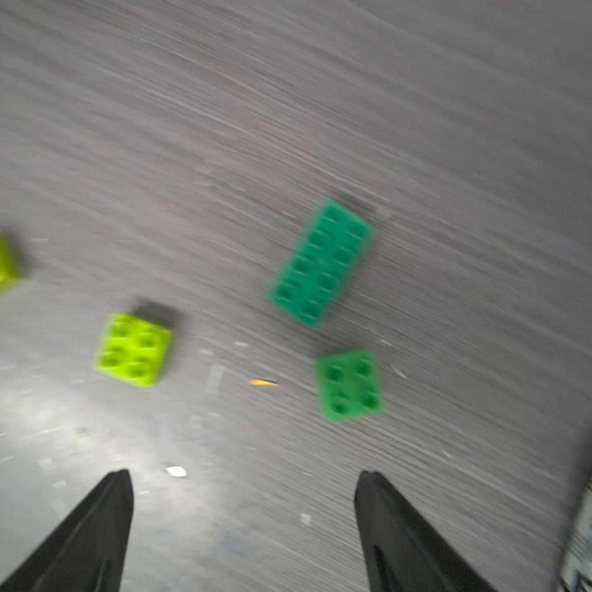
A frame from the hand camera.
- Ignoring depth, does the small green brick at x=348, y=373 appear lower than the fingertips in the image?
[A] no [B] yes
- A
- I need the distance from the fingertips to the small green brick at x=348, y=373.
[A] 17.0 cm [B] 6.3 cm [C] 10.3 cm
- C
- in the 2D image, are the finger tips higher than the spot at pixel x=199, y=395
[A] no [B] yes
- A
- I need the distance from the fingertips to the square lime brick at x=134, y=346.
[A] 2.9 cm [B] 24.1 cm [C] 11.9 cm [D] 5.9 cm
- C
